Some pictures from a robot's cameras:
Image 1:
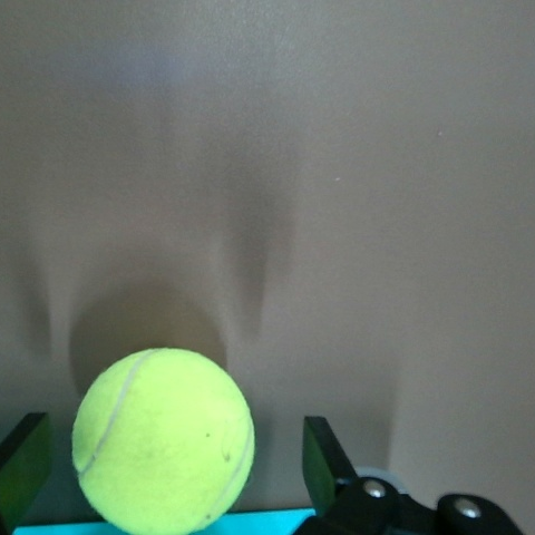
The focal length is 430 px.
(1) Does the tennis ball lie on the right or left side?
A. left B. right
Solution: A
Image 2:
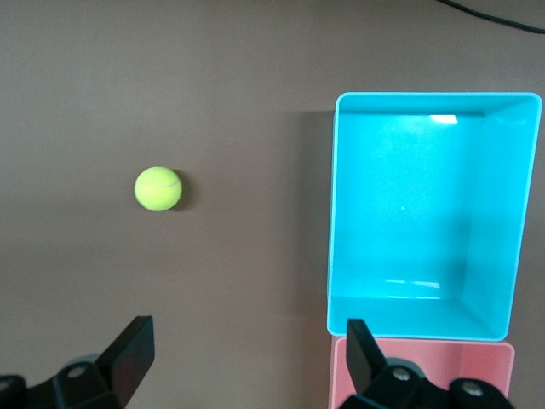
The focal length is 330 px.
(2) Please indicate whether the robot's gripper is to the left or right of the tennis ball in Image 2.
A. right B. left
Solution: A
